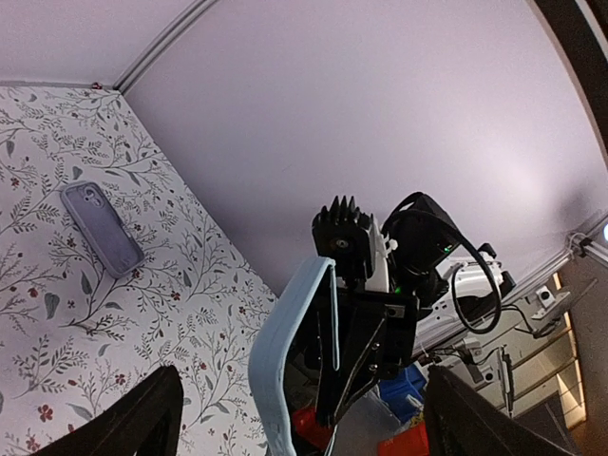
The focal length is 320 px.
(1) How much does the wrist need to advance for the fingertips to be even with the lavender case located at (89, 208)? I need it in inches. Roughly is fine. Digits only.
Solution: 12
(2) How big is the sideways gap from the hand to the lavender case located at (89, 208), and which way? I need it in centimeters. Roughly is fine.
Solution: 30 to the left
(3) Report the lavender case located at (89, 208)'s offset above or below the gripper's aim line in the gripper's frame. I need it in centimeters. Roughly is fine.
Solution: 6 down
